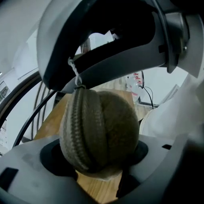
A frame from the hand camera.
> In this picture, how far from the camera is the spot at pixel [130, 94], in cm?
Its depth is about 52.0 cm.
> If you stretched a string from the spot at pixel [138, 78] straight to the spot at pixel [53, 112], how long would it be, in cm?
~174.7 cm
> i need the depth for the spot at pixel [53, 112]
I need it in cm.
Maybe 36.3 cm.
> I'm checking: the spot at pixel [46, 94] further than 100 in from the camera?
No
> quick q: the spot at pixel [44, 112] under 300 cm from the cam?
Yes
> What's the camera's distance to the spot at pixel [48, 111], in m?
Its depth is about 1.454 m.
